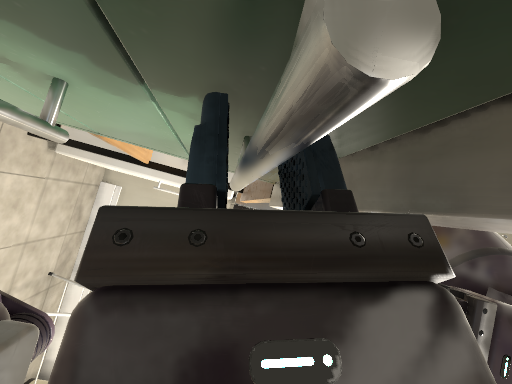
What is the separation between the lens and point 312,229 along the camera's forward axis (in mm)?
69

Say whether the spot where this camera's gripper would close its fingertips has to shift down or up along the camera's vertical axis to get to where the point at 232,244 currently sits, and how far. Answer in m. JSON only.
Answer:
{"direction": "down", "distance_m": 0.046}

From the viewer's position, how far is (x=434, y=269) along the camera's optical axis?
0.221 ft

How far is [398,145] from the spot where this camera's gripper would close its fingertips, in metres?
0.079

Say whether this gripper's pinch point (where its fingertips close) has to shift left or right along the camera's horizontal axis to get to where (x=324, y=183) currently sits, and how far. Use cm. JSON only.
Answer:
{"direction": "right", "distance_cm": 2.4}

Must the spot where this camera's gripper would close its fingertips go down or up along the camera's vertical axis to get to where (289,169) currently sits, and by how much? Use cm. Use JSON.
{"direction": "down", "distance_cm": 2.2}

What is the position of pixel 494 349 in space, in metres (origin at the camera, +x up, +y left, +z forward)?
(-0.128, -0.195, 0.204)

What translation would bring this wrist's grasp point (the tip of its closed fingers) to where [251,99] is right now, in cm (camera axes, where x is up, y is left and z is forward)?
(1.7, 0.2, 0.6)

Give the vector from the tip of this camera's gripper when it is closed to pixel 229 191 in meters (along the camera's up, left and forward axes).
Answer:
(-0.030, 0.126, 1.064)

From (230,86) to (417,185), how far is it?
0.101 metres

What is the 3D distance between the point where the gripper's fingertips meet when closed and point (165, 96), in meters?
0.074

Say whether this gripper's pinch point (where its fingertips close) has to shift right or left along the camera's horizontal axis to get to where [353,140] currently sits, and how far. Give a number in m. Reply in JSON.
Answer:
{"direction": "right", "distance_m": 0.060}

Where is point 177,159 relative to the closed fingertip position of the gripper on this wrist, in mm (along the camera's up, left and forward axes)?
(119, 365, 1037)

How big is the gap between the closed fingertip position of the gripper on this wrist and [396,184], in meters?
0.078

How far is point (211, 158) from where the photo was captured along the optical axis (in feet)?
0.283

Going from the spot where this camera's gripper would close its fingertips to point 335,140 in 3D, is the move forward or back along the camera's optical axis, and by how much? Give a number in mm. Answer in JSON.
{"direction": "forward", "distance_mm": 33}

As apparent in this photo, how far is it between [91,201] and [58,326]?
0.814 meters

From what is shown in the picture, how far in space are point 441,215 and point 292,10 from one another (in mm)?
93

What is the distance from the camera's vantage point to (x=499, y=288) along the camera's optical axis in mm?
278

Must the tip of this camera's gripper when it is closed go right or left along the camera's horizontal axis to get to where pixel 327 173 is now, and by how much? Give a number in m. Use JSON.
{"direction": "right", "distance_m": 0.026}
